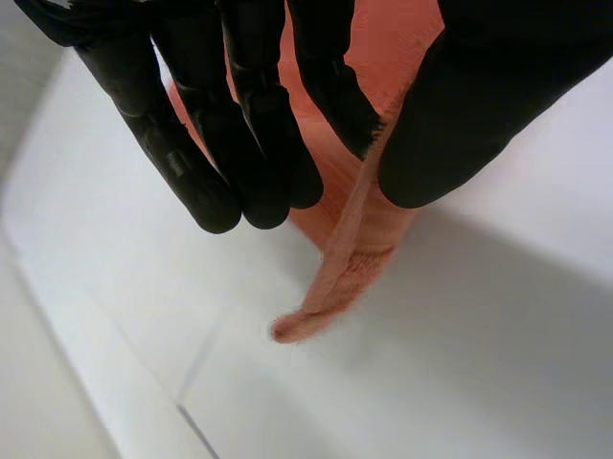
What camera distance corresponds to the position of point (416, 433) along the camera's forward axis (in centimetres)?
19.8

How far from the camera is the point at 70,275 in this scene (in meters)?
0.432

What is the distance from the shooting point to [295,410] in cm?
24.0

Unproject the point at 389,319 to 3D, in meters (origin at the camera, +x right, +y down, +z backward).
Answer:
(0.046, 0.050, -0.213)

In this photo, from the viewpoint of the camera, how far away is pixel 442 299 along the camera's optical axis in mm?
198

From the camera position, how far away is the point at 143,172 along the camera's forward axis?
388mm

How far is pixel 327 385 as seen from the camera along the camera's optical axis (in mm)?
230

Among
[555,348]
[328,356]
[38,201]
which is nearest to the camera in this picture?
[555,348]

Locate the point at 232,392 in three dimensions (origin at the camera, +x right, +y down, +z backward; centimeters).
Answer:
(-5.4, 11.6, -27.1)

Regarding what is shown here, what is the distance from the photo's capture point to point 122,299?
364 millimetres

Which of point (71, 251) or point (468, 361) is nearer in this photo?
point (468, 361)

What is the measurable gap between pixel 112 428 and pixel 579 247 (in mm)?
390

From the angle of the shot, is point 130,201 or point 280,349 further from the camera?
point 130,201

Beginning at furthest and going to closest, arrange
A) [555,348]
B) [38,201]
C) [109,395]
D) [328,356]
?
[38,201] → [109,395] → [328,356] → [555,348]

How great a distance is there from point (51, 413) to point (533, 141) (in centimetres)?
46.6

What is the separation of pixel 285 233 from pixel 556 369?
0.173 m

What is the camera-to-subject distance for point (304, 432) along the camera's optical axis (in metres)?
0.234

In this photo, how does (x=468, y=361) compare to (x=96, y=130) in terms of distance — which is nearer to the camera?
(x=468, y=361)

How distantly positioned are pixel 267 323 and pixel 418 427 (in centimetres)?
11.5

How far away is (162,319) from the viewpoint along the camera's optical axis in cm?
32.4

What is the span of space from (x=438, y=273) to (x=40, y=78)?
66.5cm

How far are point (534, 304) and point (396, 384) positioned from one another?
8.3 cm

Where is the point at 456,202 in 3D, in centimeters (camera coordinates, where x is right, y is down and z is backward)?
(7.9, -1.6, -19.8)
